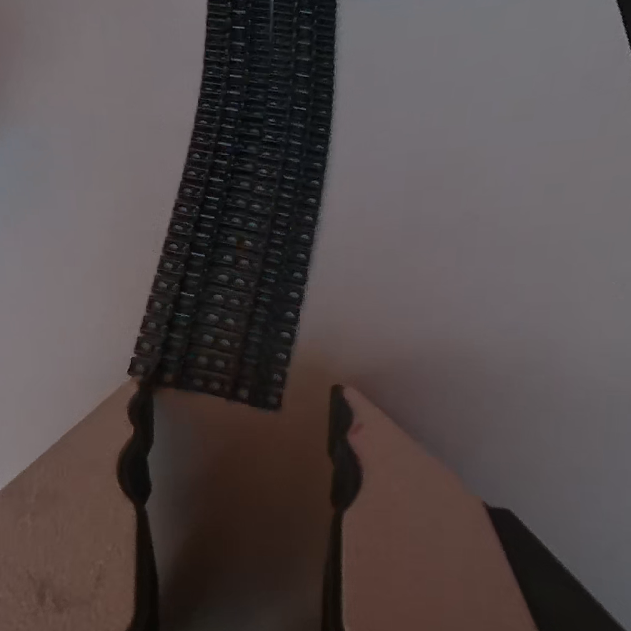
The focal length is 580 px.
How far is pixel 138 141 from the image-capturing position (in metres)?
0.18

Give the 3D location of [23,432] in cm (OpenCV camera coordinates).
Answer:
(-7.6, 3.0, 13.8)

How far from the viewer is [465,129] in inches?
8.39

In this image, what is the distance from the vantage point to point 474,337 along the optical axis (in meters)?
0.18

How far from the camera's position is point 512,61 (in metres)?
0.23

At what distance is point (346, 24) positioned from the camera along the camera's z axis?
8.79 inches

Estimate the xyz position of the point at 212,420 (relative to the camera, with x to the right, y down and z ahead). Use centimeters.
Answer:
(-2.8, 2.9, 15.0)

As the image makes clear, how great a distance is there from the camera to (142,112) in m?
0.19

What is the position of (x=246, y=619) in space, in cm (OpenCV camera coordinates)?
(-1.7, 7.5, 12.9)

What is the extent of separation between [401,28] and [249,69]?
57 millimetres

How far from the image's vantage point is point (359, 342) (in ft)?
0.56

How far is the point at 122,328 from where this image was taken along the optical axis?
157 mm

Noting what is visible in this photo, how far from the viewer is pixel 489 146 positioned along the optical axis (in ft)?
0.70

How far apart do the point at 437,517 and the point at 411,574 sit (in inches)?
0.55

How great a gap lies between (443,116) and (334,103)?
1.42 inches
